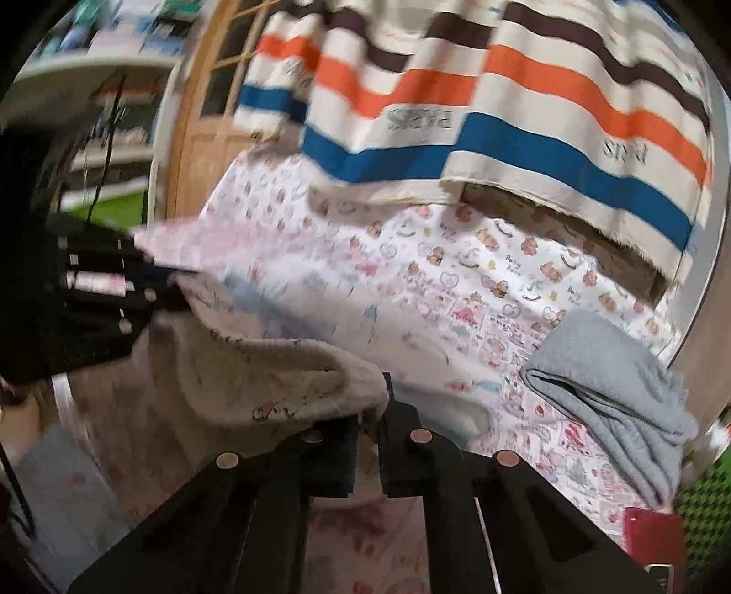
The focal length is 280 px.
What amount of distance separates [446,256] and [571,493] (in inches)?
16.71

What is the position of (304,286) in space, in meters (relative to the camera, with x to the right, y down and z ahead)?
(-0.057, -0.020, 0.260)

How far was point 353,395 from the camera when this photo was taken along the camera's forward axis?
8.6 centimetres

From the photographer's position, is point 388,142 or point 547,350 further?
point 388,142

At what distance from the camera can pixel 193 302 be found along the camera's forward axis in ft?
0.444

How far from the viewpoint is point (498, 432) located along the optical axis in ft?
0.672

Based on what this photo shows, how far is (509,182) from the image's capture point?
0.359 m

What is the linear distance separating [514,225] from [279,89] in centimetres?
54.9

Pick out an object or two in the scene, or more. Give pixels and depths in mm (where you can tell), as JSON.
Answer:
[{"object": "wooden door", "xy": [201, 124], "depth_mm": 908}, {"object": "pants", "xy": [274, 379]}]

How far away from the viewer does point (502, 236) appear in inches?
17.06

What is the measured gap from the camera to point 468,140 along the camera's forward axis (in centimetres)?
32.5

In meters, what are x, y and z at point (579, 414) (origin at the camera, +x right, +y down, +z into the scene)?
(0.235, 0.117, 0.227)

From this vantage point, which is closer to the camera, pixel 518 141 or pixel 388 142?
pixel 518 141

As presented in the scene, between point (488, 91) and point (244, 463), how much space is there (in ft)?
1.541

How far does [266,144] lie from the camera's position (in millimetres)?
660

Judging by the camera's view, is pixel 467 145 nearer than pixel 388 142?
Yes

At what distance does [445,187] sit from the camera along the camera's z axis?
387 mm

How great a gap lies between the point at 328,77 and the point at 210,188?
2.796 ft
